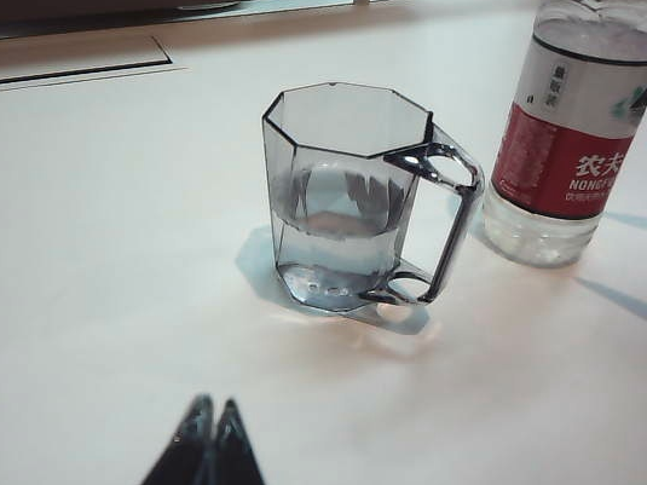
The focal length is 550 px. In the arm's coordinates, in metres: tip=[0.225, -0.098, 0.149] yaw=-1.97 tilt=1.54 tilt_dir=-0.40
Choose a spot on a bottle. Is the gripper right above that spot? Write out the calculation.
Bottle: at (581, 96)
Where the gripper would land: below the picture
Error right in the picture ≈ 0.160 m
Error up in the picture ≈ 0.202 m
Picture right, in the arm's axes = (cos(yaw), sin(yaw)) = (cos(-1.97), sin(-1.97)) = (-0.389, -0.921)
Picture up, in the arm's axes = (-sin(yaw), cos(yaw)) = (0.921, -0.389)
Move = error right * picture right + error up * picture up = 0.160 * (-0.389, -0.921) + 0.202 * (0.921, -0.389) = (0.124, -0.226) m
Goal = tip + move = (0.225, -0.098) + (0.124, -0.226) = (0.349, -0.324) m
Length of the move = sqrt(0.124^2 + (-0.226)^2) = 0.258 m
Lined up (within 0.02 m)? 0.258 >= 0.02, so no
